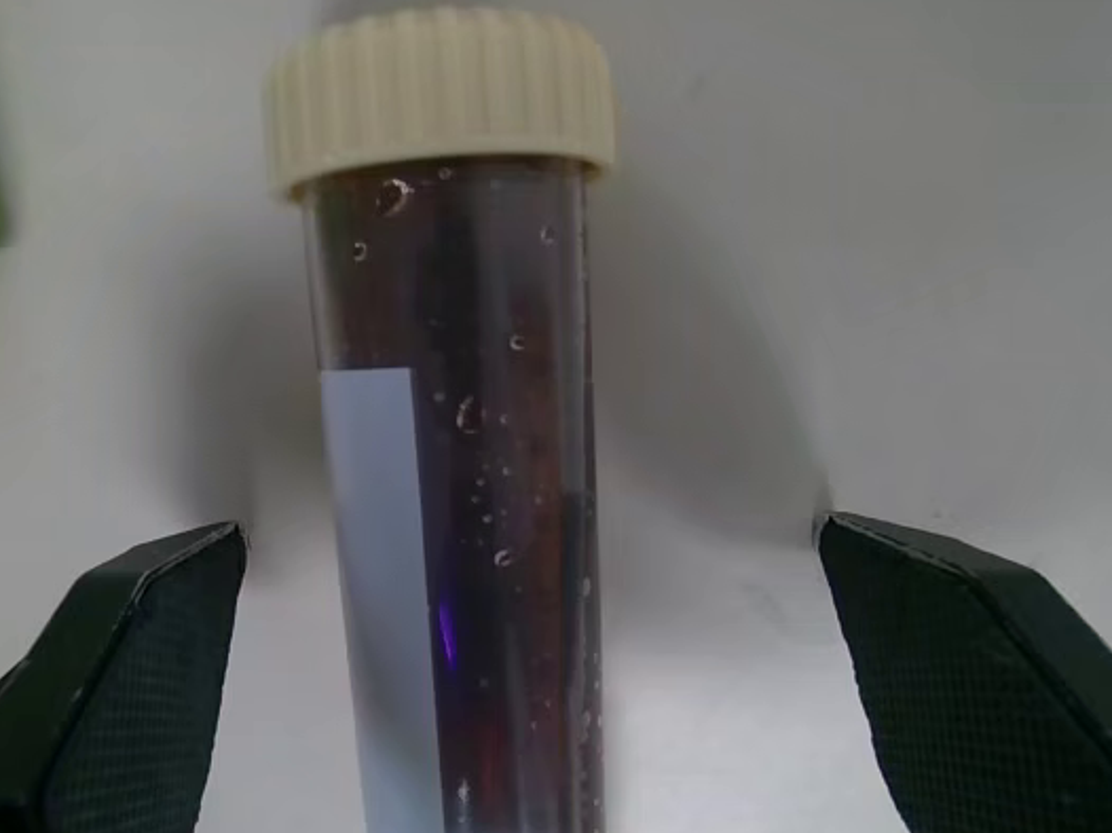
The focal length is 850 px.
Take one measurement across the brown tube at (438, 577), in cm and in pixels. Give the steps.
Actual span ≈ 2.7 cm
Endpoints: (342, 581), (597, 571)
Apparent span = √((597 − 342)² + (581 − 571)²) = 255 px
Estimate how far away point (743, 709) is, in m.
0.11
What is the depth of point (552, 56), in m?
0.07
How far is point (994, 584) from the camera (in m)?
0.07
